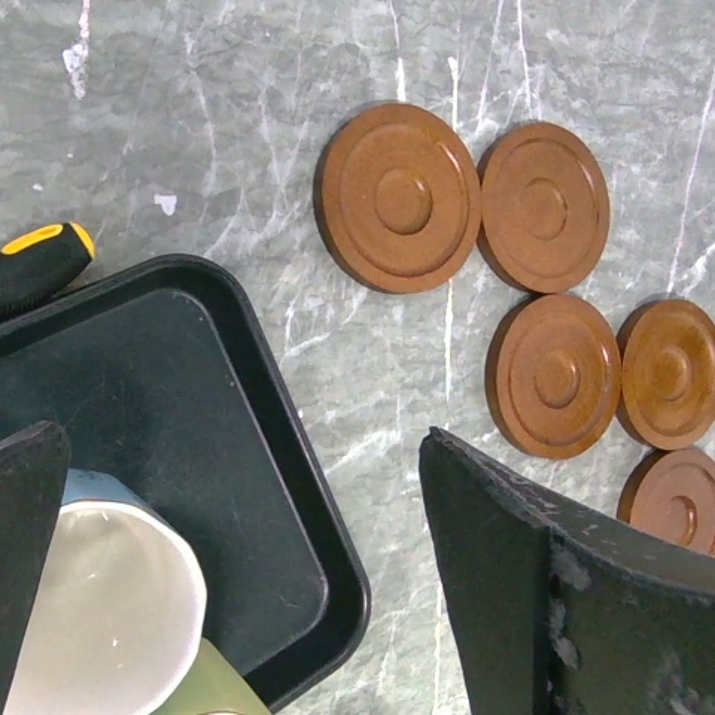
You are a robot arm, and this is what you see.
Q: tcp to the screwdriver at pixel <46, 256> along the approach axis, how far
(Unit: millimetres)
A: 136 millimetres ahead.
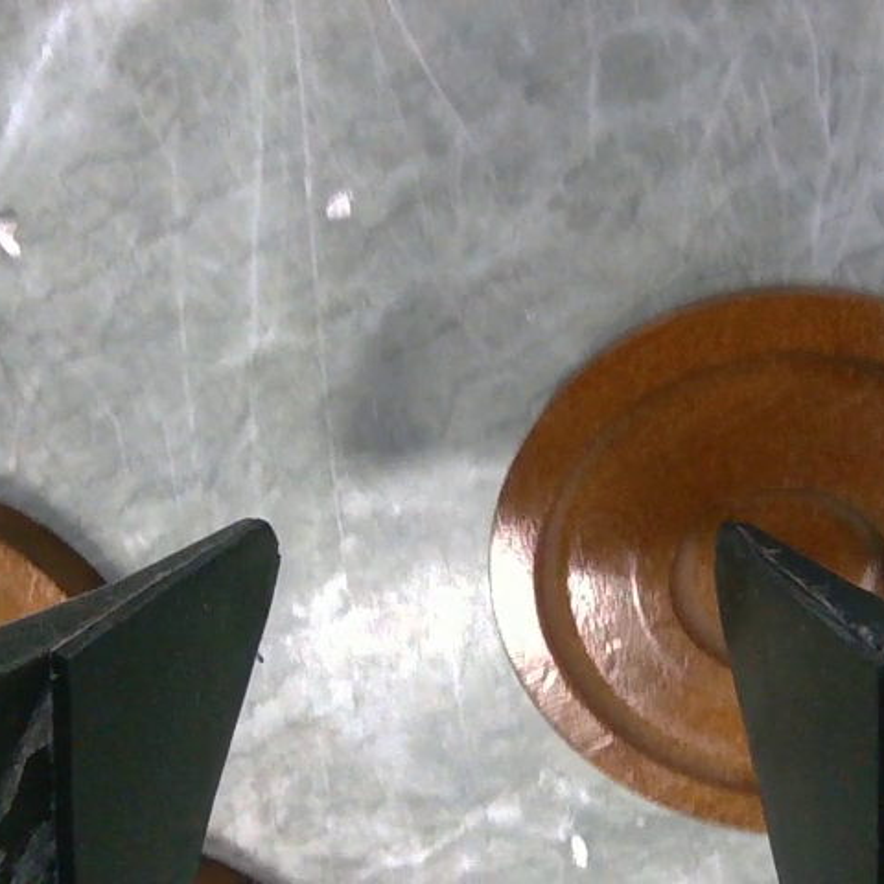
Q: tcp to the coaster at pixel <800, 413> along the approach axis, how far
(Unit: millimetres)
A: 11 millimetres ahead.
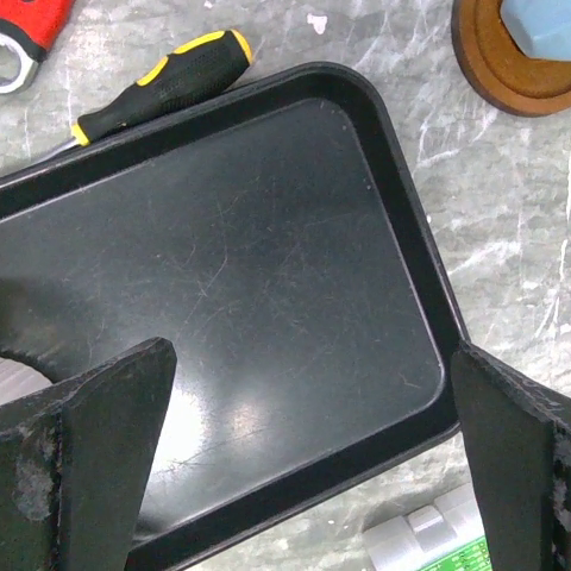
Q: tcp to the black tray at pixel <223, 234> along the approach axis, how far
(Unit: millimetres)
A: 137 millimetres ahead.
